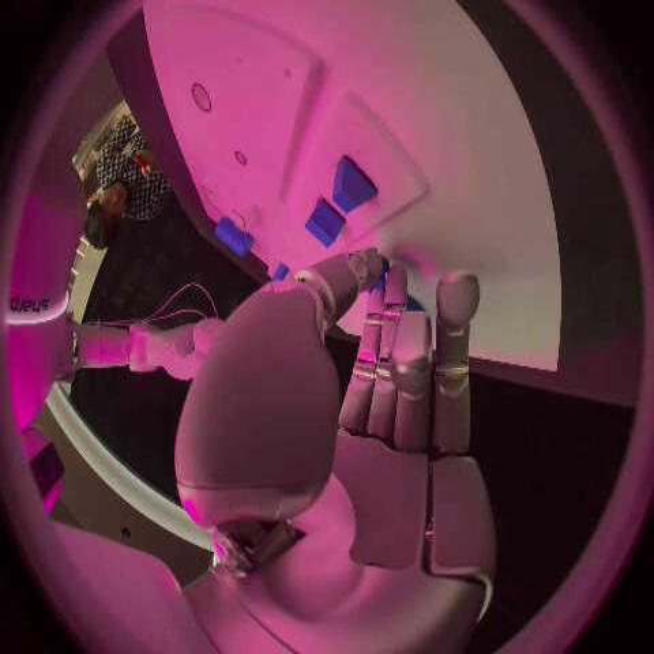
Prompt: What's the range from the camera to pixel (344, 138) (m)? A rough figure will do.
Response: 0.07

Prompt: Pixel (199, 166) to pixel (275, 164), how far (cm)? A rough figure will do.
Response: 14

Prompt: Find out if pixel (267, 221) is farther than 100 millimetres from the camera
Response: Yes

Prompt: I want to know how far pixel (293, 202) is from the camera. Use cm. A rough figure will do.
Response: 14

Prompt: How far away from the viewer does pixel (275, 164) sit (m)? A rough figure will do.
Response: 0.11

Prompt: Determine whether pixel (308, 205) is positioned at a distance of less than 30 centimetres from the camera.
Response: Yes

